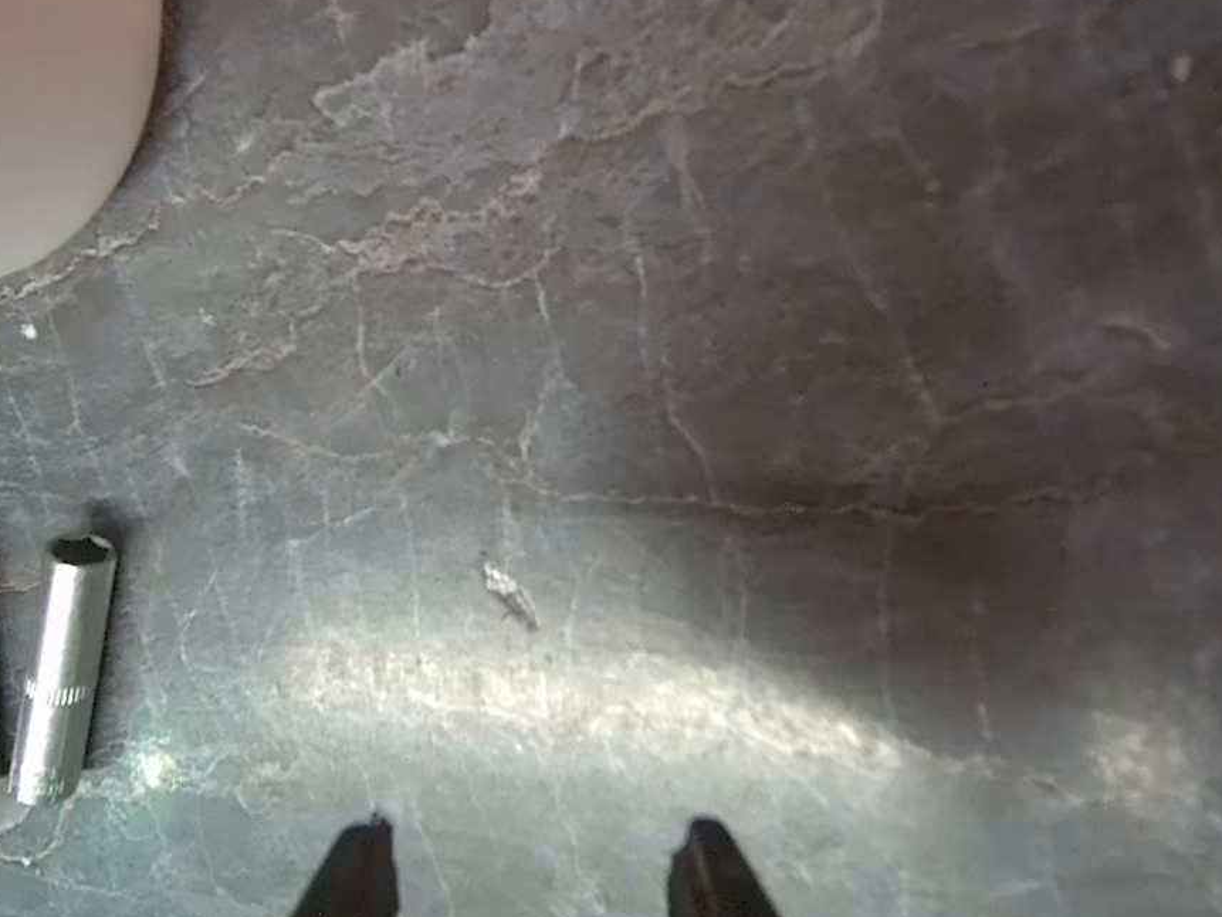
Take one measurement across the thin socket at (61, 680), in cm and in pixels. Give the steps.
Actual size ≈ 4.7 cm
Edges: (41, 803), (85, 538)
Size in pixels = √((85 - 41)² + (803 - 538)²) = 269 px
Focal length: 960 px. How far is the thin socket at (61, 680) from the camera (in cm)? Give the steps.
Depth = focal length × actual size / size in pixels = 960 × 4.7 / 269 = 16.8 cm
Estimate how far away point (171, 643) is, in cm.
17.0
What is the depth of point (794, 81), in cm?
12.4
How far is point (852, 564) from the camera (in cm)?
12.8
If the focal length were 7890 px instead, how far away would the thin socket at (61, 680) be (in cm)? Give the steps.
Depth = focal length × actual size / size in pixels = 7890 × 4.7 / 269 = 137.9 cm
